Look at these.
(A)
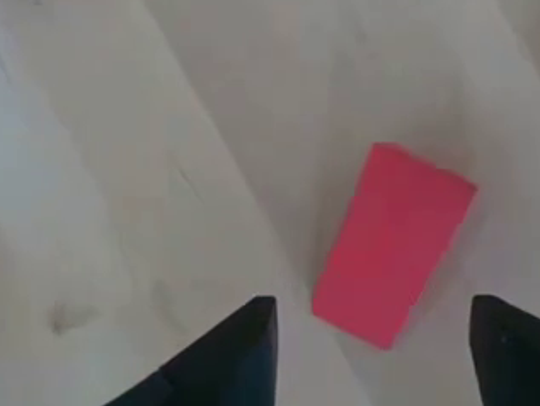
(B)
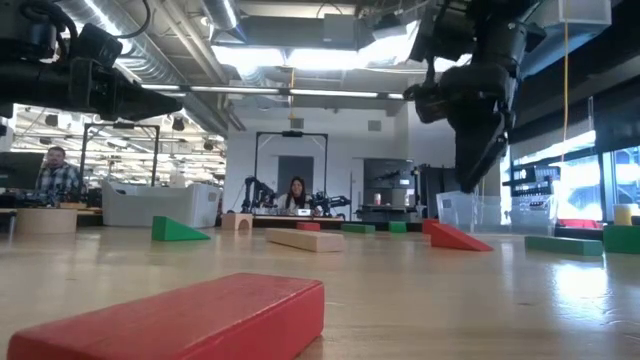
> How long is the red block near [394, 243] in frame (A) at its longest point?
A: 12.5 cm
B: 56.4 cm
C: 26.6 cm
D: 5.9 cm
D
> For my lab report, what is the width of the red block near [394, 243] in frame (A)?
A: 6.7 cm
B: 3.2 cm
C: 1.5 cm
B
